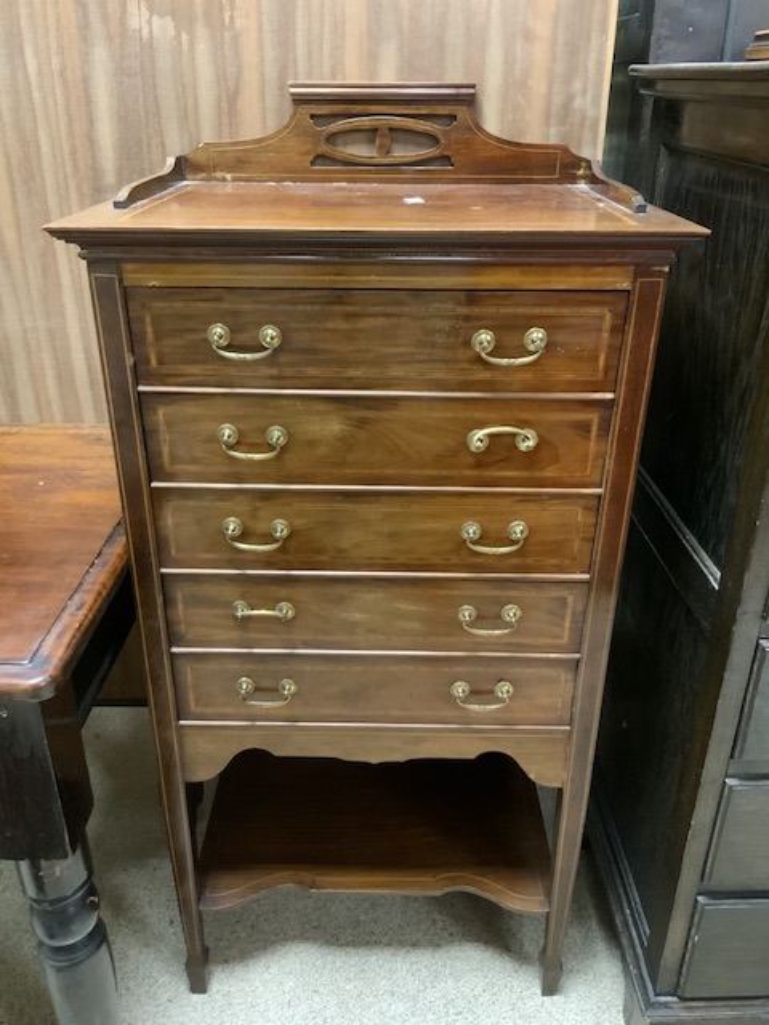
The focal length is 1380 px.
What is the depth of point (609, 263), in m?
1.33
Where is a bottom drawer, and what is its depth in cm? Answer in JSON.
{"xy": [372, 687], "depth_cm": 153.9}
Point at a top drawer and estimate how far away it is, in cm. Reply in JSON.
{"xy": [377, 340], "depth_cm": 136.5}
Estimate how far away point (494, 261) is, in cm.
132.9
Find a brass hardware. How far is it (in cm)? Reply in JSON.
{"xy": [531, 345], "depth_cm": 135.7}
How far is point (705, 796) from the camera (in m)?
1.53
